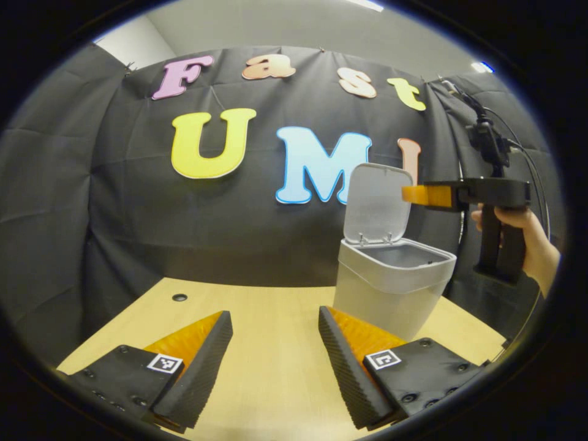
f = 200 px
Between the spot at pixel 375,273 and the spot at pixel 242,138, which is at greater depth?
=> spot at pixel 242,138
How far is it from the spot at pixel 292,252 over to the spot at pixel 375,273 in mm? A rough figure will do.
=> 483
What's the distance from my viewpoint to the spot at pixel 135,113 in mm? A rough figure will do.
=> 569
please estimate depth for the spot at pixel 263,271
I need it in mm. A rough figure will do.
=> 751
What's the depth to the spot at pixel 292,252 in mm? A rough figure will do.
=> 757
